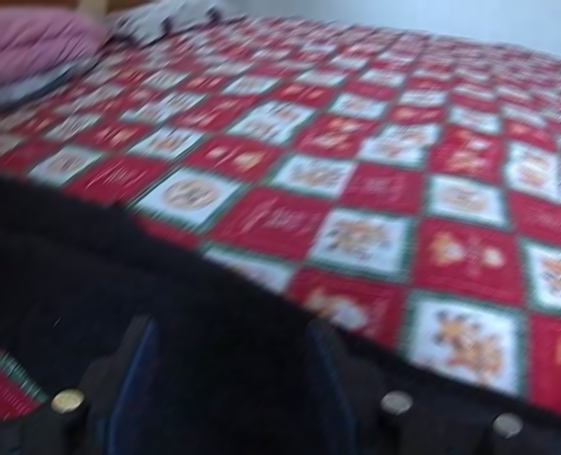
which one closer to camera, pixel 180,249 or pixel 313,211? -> Pixel 180,249.
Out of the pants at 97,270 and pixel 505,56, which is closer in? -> The pants at 97,270.
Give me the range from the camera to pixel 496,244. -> 0.306 m.
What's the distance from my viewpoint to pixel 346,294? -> 0.278 m.
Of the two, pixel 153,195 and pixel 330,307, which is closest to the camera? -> Pixel 330,307.
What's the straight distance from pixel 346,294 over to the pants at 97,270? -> 0.189 m.
